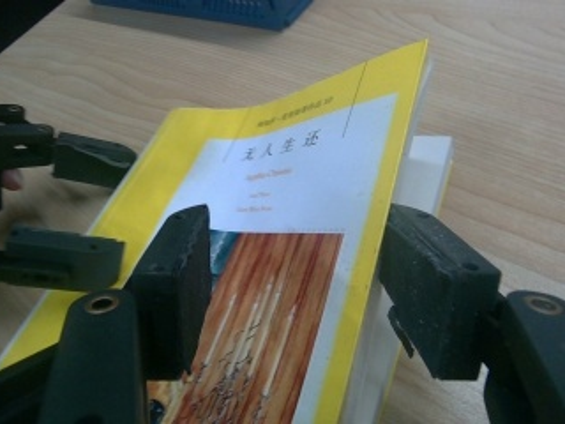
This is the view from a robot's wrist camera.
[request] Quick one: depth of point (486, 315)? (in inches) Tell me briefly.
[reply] Seen from the camera, point (486, 315) lies at a depth of 2.7in.
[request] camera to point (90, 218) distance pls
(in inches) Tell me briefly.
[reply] Point (90, 218) appears at a camera distance of 8.1in.
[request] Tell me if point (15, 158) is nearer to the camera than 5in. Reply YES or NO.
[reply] NO.
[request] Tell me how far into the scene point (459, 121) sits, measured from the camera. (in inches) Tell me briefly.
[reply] From the viewpoint of this photo, point (459, 121) is 6.8in away.
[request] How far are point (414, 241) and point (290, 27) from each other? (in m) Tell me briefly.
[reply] The distance separating point (414, 241) and point (290, 27) is roughly 0.215m.
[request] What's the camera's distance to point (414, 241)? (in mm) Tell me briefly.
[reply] Point (414, 241) is at a depth of 79mm.
